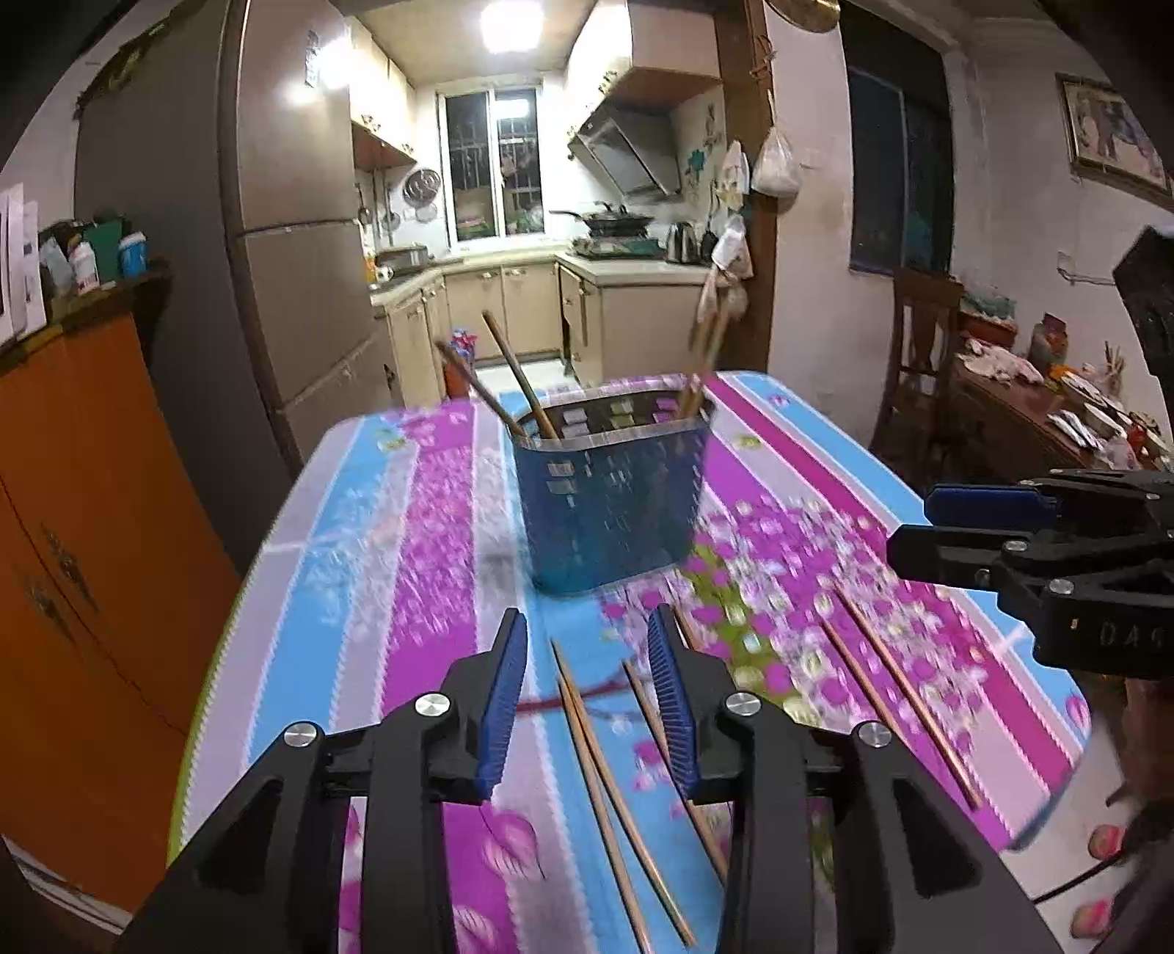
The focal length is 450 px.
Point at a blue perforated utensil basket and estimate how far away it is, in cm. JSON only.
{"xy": [609, 494], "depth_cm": 31.2}
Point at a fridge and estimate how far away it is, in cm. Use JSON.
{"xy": [258, 332], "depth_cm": 62.2}
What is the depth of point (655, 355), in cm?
175.7
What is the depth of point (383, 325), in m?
1.523
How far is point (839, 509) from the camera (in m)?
0.439
